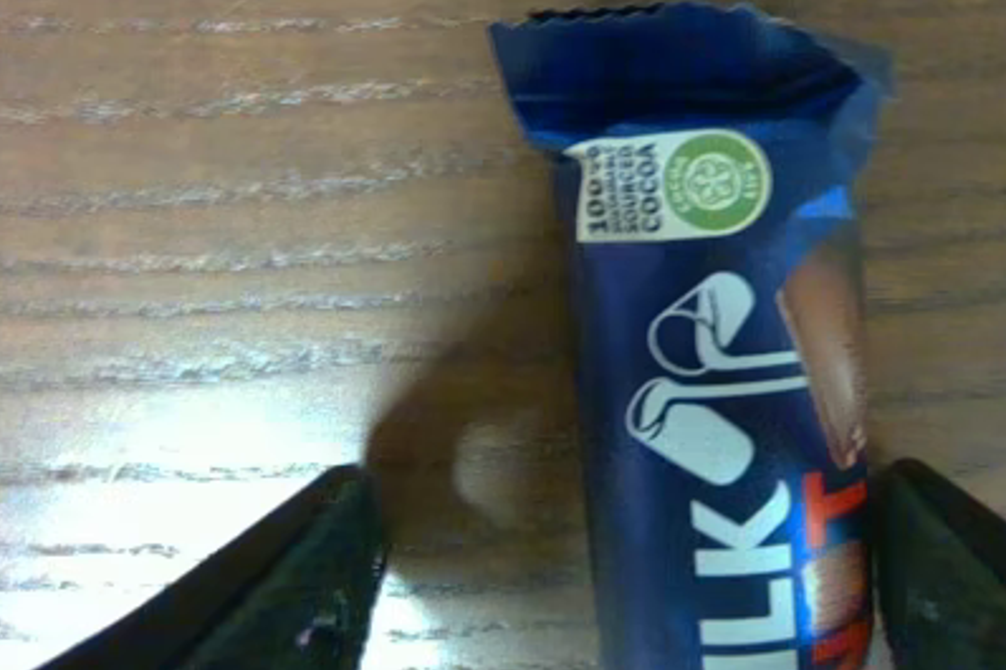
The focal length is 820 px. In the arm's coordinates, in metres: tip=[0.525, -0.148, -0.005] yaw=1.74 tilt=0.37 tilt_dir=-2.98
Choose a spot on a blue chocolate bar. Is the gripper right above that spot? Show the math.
Blue chocolate bar: pixel (714, 408)
Where the gripper would land: (615, 527)
Gap right in the image ≈ 0.009 m
Gap up in the image ≈ 0.019 m
Image right, in the arm's axes = (cos(yaw), sin(yaw)) = (cos(1.74), sin(1.74)) = (-0.168, 0.986)
Image up, in the arm's axes = (-sin(yaw), cos(yaw)) = (-0.986, -0.168)
Move = gap right × image right + gap up × image up = 0.009 × (-0.168, 0.986) + 0.019 × (-0.986, -0.168) = (-0.020, 0.006) m
Target = tip + move = (0.525, -0.148) + (-0.020, 0.006) = (0.505, -0.142) m
Distance to move = √((-0.020)² + 0.006²) = 0.021 m
Lined up (within 0.02 m)? 0.021 ≥ 0.02, so no
